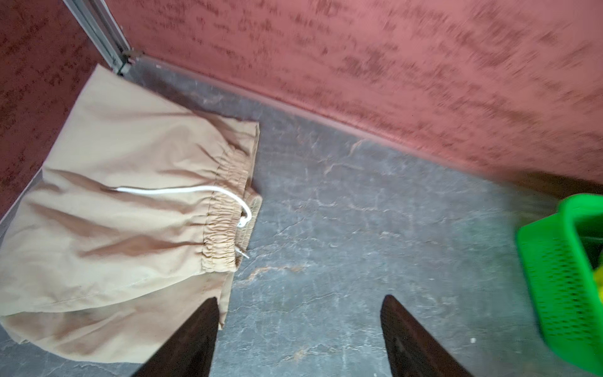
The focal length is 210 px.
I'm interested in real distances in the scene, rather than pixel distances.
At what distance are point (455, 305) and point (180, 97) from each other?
565mm

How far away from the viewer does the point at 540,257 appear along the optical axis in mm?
348

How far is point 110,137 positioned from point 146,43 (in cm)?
21.2

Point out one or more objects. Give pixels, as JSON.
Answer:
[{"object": "basket", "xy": [561, 277]}]

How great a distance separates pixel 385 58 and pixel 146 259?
0.40m

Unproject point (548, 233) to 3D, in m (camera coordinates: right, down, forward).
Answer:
(0.398, 0.070, 0.337)

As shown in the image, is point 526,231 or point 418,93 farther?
point 526,231

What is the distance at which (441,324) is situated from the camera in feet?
1.07

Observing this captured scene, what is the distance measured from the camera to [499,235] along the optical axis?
0.40m

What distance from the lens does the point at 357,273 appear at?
32.8cm

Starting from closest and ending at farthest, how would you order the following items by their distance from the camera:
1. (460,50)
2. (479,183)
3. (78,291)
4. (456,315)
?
(78,291) < (460,50) < (456,315) < (479,183)

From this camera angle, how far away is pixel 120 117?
0.29 meters

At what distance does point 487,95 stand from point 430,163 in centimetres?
13.9

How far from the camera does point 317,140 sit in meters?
0.40

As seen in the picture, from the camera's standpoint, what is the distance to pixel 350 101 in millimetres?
386

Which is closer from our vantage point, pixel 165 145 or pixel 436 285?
pixel 165 145

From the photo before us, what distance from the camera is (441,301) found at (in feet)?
1.11

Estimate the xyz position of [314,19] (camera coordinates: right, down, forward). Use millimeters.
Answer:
(20, -208, 281)
